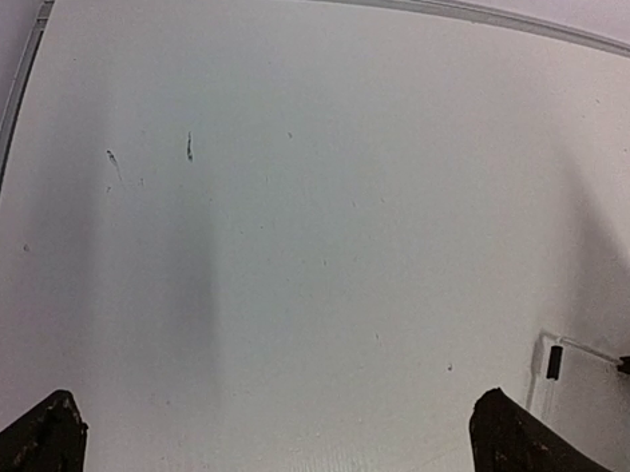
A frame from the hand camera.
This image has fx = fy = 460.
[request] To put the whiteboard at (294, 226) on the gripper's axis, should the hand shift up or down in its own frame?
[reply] down
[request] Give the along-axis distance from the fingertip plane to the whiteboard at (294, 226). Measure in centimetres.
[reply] 23.4
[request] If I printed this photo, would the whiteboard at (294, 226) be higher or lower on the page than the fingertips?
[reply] higher
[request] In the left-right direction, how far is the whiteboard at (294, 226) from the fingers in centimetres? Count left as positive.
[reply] -0.9
